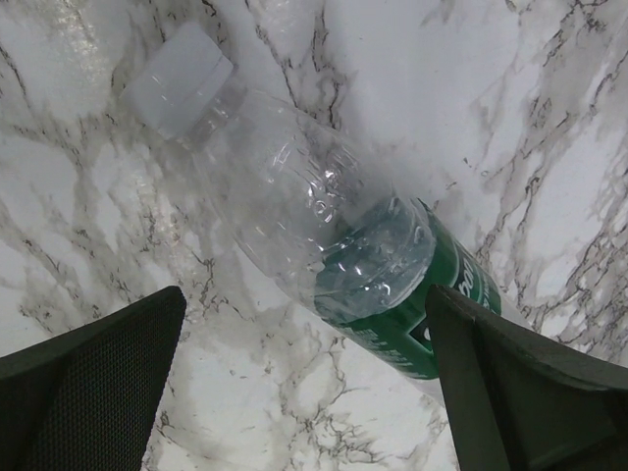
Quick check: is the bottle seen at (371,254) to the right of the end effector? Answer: Yes
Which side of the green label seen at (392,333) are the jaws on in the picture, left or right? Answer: Left
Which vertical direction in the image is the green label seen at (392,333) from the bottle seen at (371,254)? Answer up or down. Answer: Down
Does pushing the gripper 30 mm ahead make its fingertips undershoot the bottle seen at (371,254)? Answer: No
